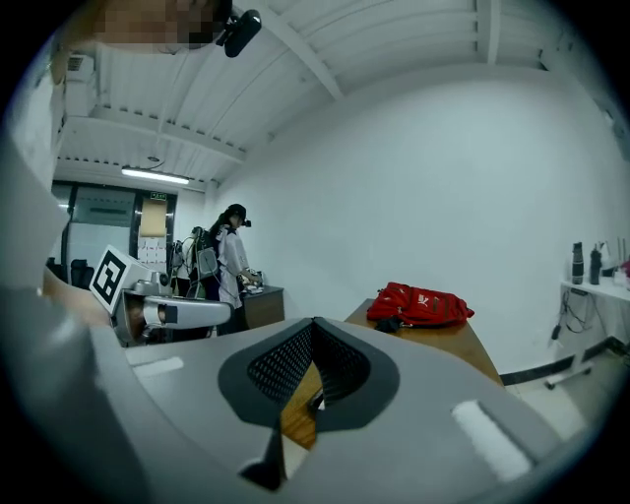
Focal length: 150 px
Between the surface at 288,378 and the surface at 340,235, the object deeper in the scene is the surface at 340,235.
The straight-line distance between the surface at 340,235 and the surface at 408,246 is 522 mm.
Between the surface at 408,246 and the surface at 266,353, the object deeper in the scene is the surface at 408,246.
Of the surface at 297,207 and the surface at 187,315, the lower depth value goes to the surface at 187,315.
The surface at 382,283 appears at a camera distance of 1003 mm.
